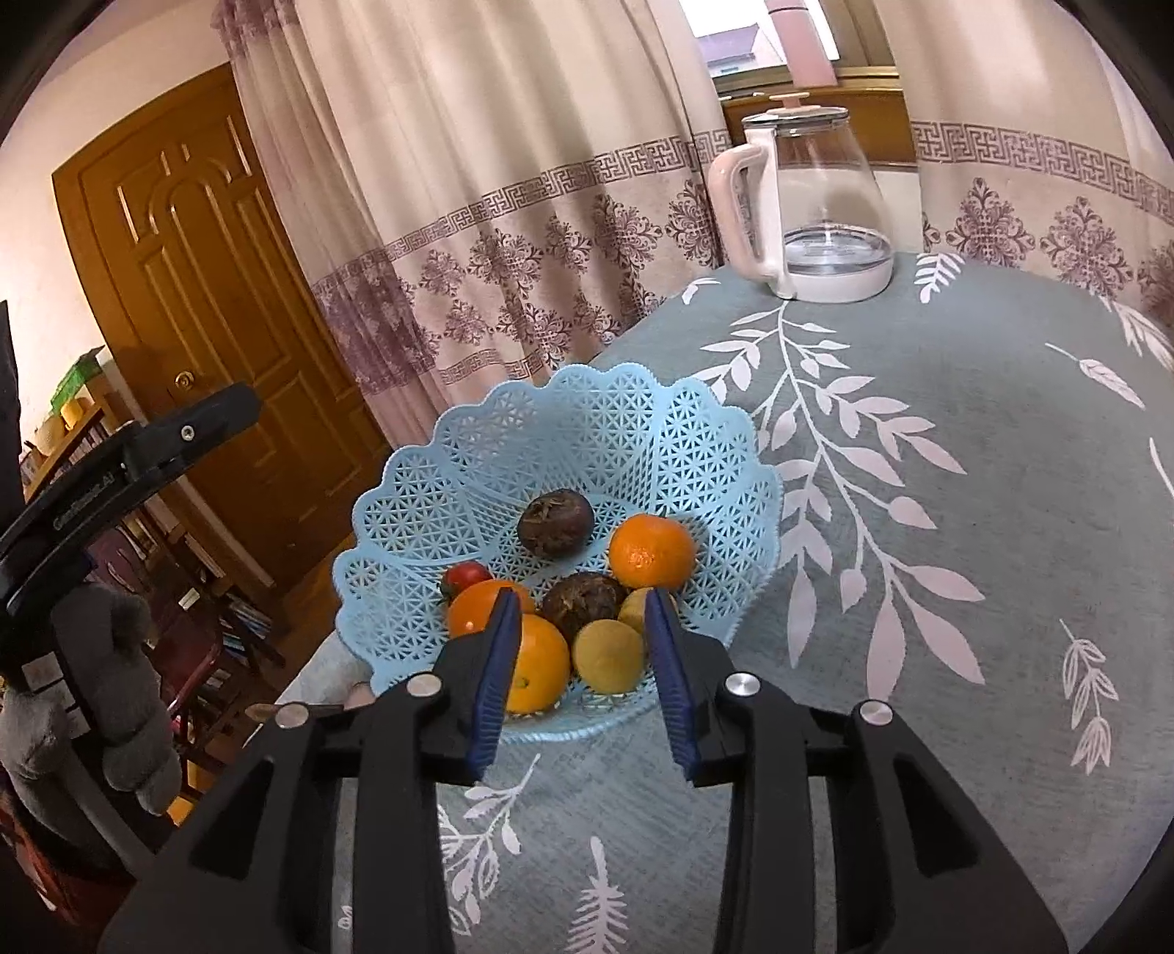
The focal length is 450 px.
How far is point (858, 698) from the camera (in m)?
0.139
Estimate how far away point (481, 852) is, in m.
0.137
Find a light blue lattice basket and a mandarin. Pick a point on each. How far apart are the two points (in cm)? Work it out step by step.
Light blue lattice basket: pixel (588, 419), depth ≈ 27.8 cm
Mandarin: pixel (651, 552), depth ≈ 19.0 cm
Offset across the image ≈ 7.4 cm
Depth offset = 27.8 - 19.0 = 8.8 cm
Total distance = √(offset across the image² + depth offset²) = √(7.4² + 8.8²) = 11.5 cm
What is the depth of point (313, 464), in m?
1.557
